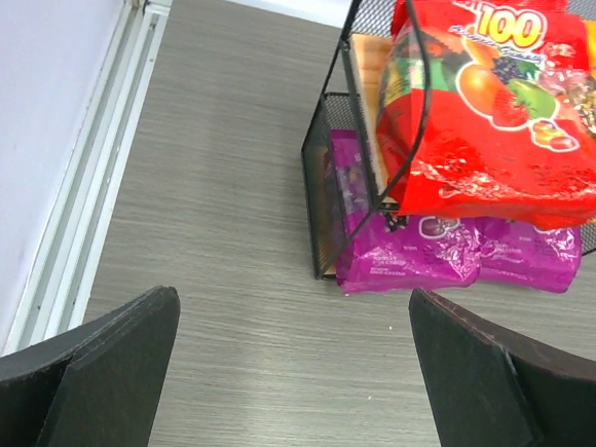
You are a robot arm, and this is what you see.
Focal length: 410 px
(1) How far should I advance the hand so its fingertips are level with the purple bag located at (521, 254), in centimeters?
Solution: 16.7cm
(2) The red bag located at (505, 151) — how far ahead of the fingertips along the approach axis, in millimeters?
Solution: 111mm
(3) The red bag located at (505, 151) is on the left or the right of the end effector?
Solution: right
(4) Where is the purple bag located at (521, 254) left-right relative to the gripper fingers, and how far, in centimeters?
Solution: right: 22.5cm
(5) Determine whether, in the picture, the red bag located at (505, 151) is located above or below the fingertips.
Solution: above
